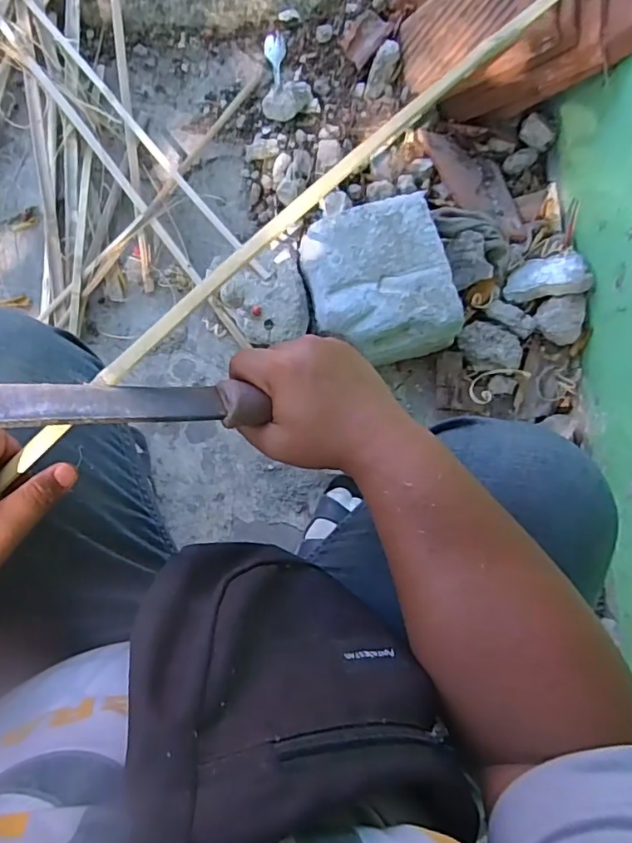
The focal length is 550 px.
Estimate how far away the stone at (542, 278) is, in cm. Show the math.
Opposite edges: (502, 291), (592, 274)
True size ≈ 13.7 cm
Size in the image = √((592 - 502)² + (291 - 274)²) = 92 px
Distance = focal length · true size / size in the image = 550 · 13.7 / 92 = 81.9 cm
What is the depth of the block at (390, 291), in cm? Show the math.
Opposite edges: (357, 207), (400, 361)
True size ≈ 23.9 cm
Size in the image = √((400 - 357)² + (361 - 207)²) = 160 px
Distance = focal length · true size / size in the image = 550 · 23.9 / 160 = 82.2 cm
